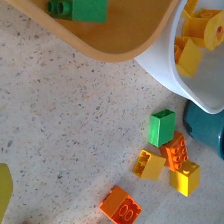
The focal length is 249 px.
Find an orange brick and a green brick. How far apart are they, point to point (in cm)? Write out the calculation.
Orange brick: pixel (120, 208), depth ≈ 27.6 cm
Green brick: pixel (162, 127), depth ≈ 30.2 cm
Offset across the image ≈ 10.1 cm
Depth offset = 30.2 − 27.6 = 2.6 cm
Straight-line distance = √(offset across the image² + depth offset²) = √(10.1² + 2.6²) = 10.4 cm
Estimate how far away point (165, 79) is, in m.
0.231
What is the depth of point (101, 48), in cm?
16.2
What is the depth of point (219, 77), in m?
0.312
